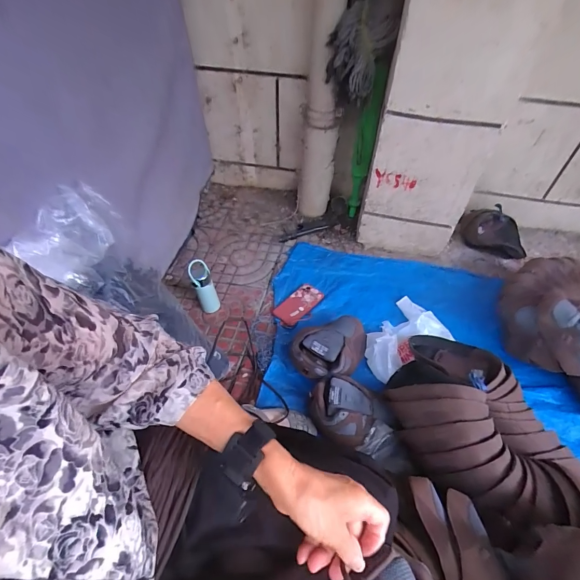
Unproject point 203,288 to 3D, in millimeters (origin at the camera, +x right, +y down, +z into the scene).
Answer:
(-244, -2, 941)

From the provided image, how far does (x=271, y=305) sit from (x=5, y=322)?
0.810 m

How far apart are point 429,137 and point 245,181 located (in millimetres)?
866

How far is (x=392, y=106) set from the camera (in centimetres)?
85.6

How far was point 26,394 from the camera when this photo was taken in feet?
0.632

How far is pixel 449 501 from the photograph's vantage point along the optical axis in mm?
466

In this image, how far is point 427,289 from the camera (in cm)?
109.8

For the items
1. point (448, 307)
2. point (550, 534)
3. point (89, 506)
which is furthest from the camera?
point (448, 307)

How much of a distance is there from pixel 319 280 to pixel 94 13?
895mm

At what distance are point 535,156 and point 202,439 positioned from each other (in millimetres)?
1315

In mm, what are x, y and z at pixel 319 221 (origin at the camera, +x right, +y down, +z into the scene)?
(114, -260, 1258)

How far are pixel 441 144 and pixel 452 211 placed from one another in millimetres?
232

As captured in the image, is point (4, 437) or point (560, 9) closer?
point (4, 437)

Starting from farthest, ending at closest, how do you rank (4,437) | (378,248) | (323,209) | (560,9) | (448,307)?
1. (323,209)
2. (378,248)
3. (448,307)
4. (560,9)
5. (4,437)

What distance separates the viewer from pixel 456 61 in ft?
2.583

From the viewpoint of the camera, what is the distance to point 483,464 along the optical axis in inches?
21.34

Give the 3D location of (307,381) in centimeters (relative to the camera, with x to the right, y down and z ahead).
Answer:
(4.7, 24.0, 84.4)

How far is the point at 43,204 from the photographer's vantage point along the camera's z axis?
1.928ft

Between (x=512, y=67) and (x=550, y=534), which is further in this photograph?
(x=512, y=67)

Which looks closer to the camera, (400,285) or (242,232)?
(400,285)

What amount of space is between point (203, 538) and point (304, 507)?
16.3 centimetres

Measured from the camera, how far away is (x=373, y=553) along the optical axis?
288 mm

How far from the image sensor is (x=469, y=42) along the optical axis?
2.466 ft
